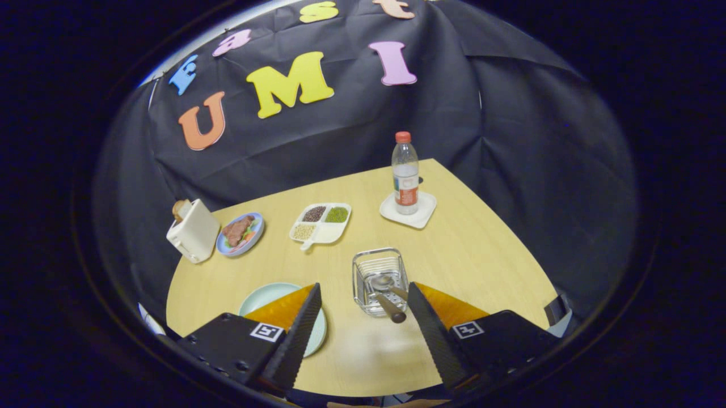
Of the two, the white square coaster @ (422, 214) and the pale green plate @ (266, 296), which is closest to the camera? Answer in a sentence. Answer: For the white square coaster @ (422, 214) versus the pale green plate @ (266, 296), closer to the camera is the pale green plate.
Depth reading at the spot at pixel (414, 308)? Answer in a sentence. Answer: In this image, the depth of the spot at pixel (414, 308) is roughly 11.9 cm.
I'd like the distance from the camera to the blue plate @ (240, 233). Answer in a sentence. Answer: From the viewpoint of this photo, the blue plate @ (240, 233) is 46.0 cm away.
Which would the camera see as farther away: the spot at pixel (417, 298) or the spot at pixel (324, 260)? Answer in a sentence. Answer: Ranking the spot at pixel (417, 298) and the spot at pixel (324, 260) by depth, the farther comes out as the spot at pixel (324, 260).
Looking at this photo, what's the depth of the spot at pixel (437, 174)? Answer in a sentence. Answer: The distance from the camera to the spot at pixel (437, 174) is 56.9 cm.
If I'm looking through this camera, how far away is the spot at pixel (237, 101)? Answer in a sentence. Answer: The spot at pixel (237, 101) appears at a camera distance of 49.5 cm.
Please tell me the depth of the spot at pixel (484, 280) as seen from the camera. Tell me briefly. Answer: The depth of the spot at pixel (484, 280) is 24.2 cm.
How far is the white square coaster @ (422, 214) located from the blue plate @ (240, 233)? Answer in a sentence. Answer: The estimated distance from the blue plate @ (240, 233) to the white square coaster @ (422, 214) is 53.0 cm.
